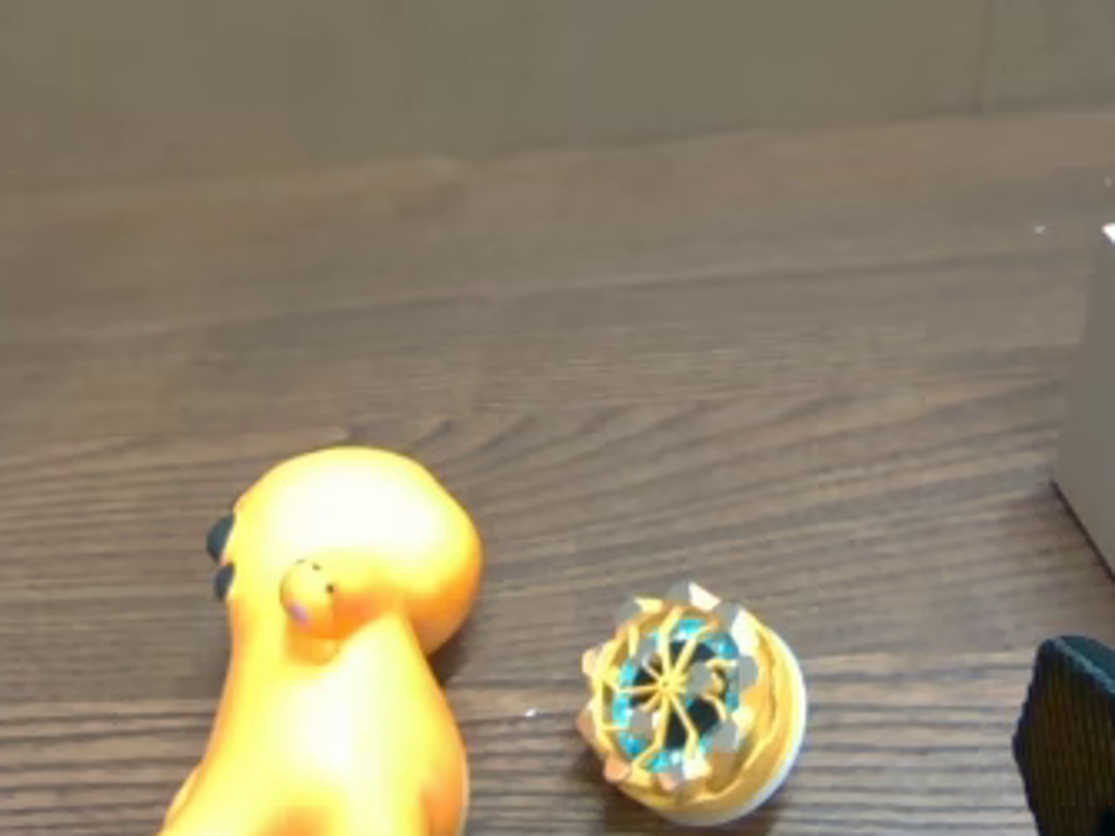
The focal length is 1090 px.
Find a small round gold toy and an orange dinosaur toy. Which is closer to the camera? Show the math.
Small round gold toy: at (693, 714), depth ≈ 24.6 cm
Orange dinosaur toy: at (324, 791), depth ≈ 20.3 cm
Depths: 20.3 < 24.6
Answer: orange dinosaur toy
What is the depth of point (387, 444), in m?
0.391
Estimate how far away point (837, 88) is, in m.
0.591
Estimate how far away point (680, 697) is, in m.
0.249
